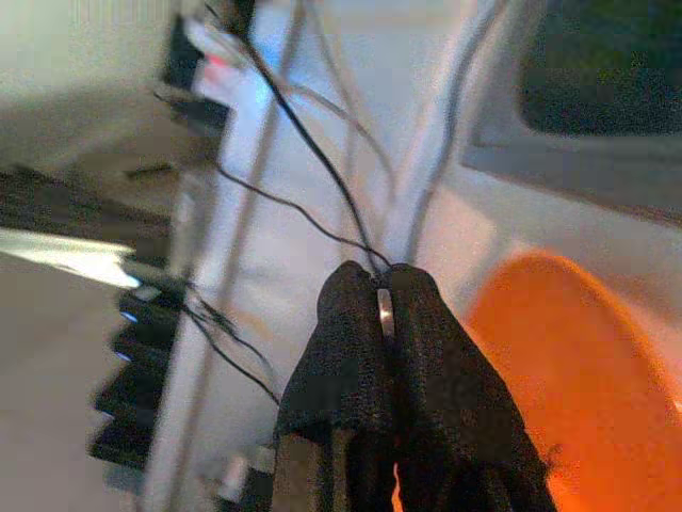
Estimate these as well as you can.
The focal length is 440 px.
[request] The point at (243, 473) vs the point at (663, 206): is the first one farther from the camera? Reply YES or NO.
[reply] YES
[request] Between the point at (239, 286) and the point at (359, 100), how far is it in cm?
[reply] It comes to 26.4 cm.
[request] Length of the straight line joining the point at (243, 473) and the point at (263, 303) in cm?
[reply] My estimate is 21.0 cm.
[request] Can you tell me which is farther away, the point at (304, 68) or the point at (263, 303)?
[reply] I think the point at (263, 303).
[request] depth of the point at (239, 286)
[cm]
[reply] Depth: 53.5 cm.
